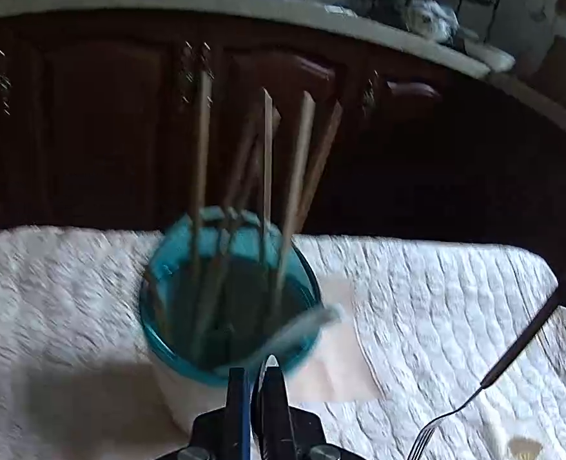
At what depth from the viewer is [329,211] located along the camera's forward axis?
1.15 meters

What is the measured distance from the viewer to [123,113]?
2.615 ft

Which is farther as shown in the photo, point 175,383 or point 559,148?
point 559,148

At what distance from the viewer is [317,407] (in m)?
0.33

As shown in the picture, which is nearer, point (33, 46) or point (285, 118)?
point (33, 46)

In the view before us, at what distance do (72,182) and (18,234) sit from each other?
571 mm

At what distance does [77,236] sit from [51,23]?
0.56 meters

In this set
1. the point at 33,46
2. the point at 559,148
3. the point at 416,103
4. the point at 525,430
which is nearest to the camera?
the point at 525,430

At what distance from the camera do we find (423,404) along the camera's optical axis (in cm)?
34.9

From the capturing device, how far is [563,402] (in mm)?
376

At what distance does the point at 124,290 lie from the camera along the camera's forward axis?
347 mm

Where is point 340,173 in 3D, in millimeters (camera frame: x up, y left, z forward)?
(157, -158, 1074)

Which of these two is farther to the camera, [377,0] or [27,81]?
[377,0]

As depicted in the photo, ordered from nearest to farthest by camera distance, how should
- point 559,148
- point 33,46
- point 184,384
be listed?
1. point 184,384
2. point 33,46
3. point 559,148

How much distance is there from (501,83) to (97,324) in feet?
3.68

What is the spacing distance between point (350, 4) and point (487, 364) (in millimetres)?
1370

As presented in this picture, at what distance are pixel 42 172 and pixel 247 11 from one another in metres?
0.58

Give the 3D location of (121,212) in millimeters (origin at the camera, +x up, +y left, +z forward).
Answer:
(51, 405, 943)

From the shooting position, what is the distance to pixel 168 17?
704 millimetres

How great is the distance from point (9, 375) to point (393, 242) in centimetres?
43.4

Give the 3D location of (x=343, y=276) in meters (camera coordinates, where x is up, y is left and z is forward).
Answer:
(-0.049, -0.065, 0.424)

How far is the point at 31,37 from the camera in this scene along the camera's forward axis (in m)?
0.62

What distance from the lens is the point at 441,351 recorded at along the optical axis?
41.3 cm
